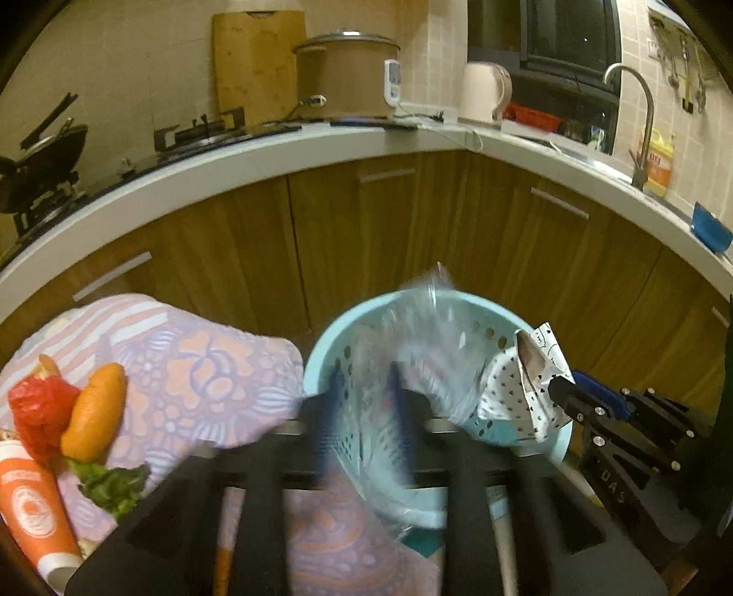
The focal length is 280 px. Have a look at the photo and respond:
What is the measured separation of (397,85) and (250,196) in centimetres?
47.0

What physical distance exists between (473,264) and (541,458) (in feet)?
2.39

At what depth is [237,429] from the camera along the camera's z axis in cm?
15.6

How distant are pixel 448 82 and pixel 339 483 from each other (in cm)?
131.4

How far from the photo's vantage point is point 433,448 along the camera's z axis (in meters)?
0.08

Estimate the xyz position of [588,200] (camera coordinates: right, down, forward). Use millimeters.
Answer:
(439, -203, 399)

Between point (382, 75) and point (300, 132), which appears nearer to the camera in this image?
point (300, 132)

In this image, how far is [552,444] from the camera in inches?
7.42

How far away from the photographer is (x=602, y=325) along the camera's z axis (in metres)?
0.47

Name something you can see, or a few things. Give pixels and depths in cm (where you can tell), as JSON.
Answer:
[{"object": "orange tube", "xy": [32, 504]}, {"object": "light blue perforated basket", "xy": [321, 358], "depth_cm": 26.6}, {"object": "floral cloth", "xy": [206, 367], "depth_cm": 19.0}, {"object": "orange vegetable", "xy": [94, 413]}, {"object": "clear plastic bag", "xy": [426, 339]}, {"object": "red wrapper", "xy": [37, 408]}]

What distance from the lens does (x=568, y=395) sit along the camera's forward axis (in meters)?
0.14

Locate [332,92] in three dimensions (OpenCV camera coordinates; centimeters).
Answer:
(-7.6, -47.2, 49.8)

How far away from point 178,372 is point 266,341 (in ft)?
0.28

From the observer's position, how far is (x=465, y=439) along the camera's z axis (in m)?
0.08

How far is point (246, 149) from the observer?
0.31 metres

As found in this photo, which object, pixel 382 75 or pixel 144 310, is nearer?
pixel 144 310

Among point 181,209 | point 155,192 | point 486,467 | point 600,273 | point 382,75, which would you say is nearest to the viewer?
point 486,467

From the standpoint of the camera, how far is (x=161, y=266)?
0.32 metres
